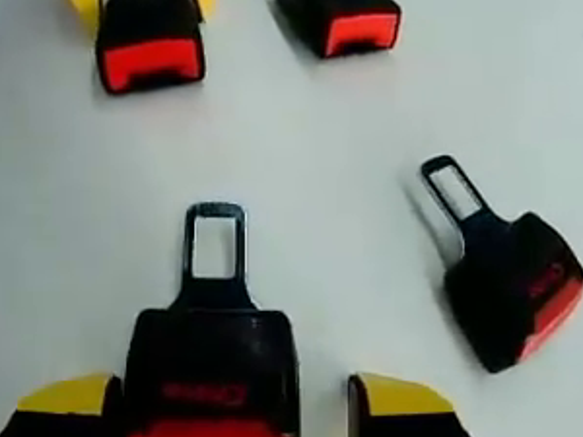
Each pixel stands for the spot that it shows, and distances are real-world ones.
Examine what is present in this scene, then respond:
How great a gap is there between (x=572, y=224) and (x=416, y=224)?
0.326ft

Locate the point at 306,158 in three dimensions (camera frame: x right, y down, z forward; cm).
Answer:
(0.6, -2.5, 17.4)

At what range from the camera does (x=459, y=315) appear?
14.5 cm

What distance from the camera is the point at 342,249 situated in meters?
0.155

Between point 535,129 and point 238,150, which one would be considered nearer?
point 238,150

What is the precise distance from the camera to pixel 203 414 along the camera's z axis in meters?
0.098

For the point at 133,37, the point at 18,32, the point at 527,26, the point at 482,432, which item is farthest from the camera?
the point at 527,26

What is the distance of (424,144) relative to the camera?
18.9 cm

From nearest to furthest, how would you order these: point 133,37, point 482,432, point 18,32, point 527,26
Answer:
point 482,432 → point 133,37 → point 18,32 → point 527,26

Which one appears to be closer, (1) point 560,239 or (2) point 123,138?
(1) point 560,239

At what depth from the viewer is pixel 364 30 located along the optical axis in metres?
0.199

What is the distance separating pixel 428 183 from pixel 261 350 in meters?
0.103

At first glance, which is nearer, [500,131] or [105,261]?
[105,261]

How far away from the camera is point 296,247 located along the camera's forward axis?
0.502ft

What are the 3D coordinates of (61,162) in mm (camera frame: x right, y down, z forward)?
(-98, -24, 157)

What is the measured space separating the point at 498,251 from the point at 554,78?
0.640 feet

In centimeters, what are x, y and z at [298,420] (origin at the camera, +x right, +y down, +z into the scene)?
(0.4, 5.6, 10.5)

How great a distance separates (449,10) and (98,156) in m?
0.261

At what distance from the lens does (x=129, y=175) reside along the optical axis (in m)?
0.158

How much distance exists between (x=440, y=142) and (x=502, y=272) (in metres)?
0.079

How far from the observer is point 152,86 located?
0.180m

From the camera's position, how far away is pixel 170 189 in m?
0.158

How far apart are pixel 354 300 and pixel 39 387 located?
115 millimetres
